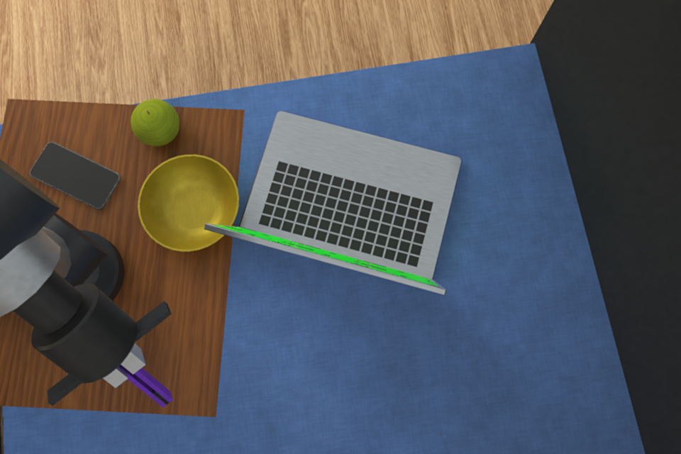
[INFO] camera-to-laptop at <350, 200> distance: 1.027 metres
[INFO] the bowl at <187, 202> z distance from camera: 1.034 metres
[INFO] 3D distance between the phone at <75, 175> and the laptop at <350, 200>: 0.457 metres
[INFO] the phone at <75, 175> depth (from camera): 1.041 metres
